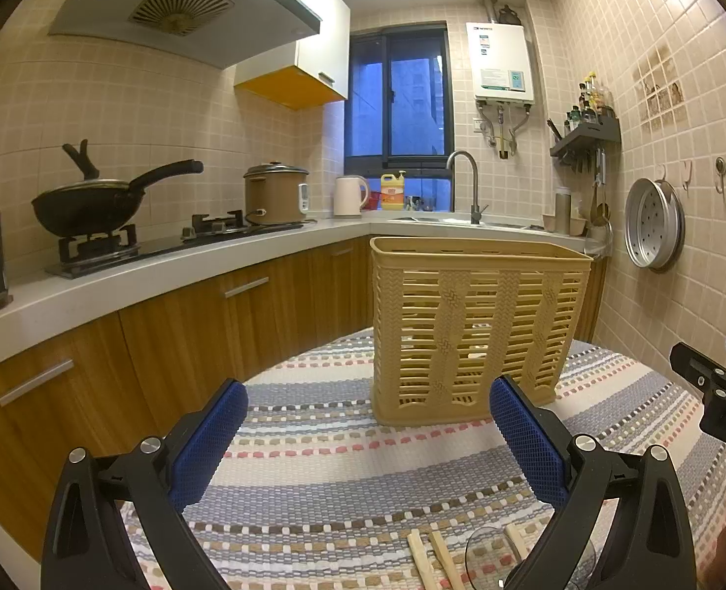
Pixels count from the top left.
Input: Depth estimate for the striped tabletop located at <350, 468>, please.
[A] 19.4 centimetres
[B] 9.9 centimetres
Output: [A]
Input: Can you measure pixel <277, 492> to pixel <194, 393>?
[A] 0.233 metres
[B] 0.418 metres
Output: [B]
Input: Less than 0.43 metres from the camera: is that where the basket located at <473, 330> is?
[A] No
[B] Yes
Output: [B]
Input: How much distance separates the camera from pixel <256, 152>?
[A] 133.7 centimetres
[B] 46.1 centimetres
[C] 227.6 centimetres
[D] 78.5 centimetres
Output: [A]
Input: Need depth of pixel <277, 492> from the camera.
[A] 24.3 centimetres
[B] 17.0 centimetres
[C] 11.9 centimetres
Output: [B]
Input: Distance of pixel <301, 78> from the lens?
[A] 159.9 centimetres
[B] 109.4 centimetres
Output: [B]
